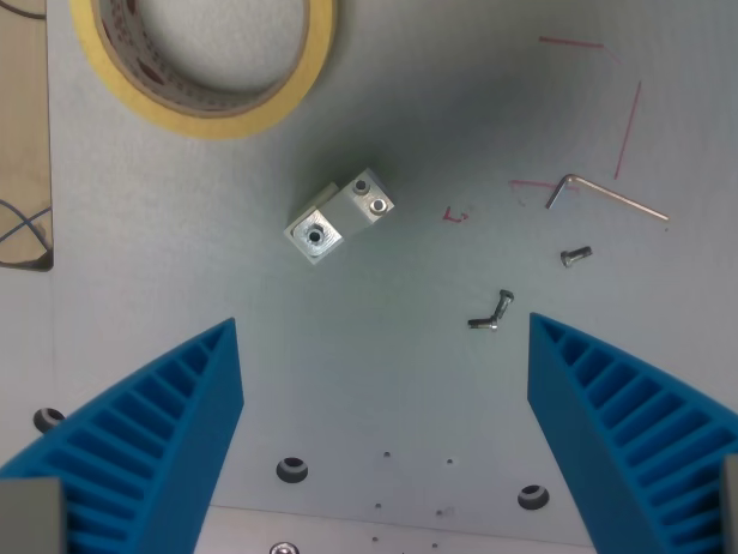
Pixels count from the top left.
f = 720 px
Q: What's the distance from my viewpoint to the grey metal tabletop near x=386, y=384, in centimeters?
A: 40.3 cm
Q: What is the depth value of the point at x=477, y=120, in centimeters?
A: 34.4 cm
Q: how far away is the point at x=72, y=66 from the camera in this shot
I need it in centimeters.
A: 33.4 cm
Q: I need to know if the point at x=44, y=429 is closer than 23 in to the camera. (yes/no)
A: yes
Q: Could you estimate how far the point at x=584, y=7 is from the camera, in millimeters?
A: 325 mm
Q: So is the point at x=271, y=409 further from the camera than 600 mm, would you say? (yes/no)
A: no
